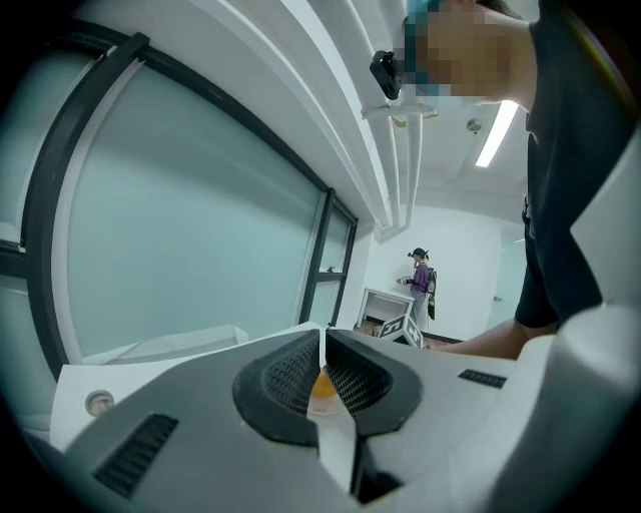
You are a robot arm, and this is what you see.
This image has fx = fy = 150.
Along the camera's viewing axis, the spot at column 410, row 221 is 2.500m out.
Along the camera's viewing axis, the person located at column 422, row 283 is 2.070m out.
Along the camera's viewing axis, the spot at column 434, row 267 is 2.466m out.
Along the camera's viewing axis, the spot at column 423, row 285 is 2.071m out.
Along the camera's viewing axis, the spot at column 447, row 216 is 2.442m out.
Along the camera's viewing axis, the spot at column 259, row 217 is 0.940m out.
